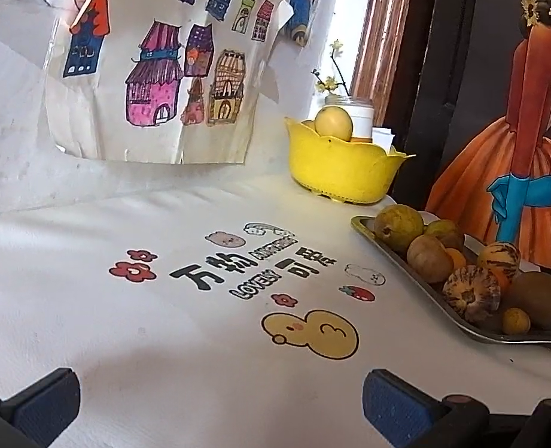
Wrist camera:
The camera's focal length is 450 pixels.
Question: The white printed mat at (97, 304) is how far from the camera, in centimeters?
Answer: 23.3 cm or so.

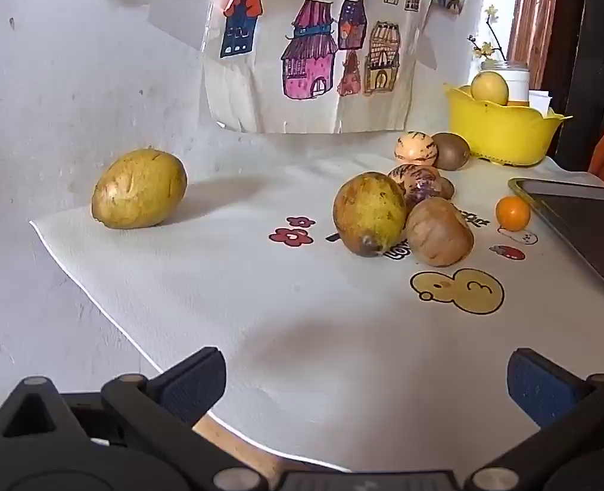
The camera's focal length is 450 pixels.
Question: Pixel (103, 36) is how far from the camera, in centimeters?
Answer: 29.0 cm or so.

